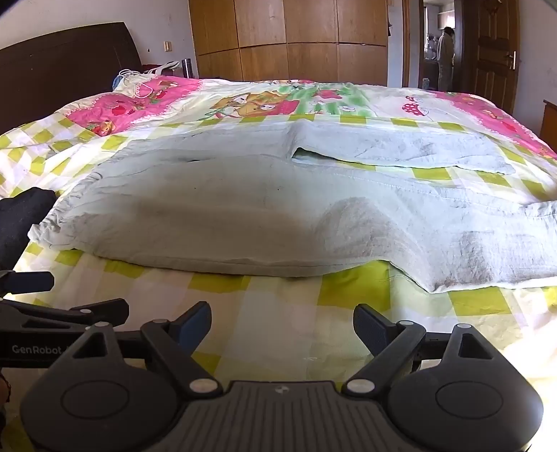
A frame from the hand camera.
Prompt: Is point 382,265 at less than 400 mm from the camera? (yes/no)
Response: yes

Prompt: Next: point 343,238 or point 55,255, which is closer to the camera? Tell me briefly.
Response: Should be point 343,238.

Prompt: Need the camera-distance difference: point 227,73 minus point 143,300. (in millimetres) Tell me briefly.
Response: Looks like 1914 mm.

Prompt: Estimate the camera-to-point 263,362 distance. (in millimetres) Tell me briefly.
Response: It's roughly 149 mm from the lens.

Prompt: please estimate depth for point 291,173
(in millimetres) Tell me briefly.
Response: Maybe 309 mm.

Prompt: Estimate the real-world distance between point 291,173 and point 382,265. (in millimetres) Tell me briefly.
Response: It comes to 155 mm.

